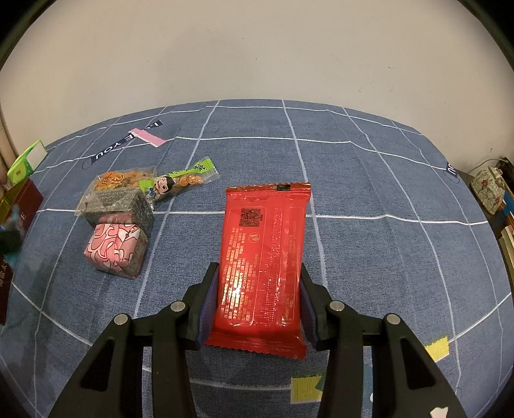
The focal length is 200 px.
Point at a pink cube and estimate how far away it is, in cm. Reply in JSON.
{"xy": [115, 249], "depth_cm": 11.0}
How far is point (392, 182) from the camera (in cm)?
19.1
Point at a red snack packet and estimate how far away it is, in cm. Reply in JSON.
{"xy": [257, 312], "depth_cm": 9.4}
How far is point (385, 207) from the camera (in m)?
0.166
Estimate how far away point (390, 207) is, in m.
0.166
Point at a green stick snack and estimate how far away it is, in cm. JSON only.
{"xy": [175, 182], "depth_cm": 16.7}
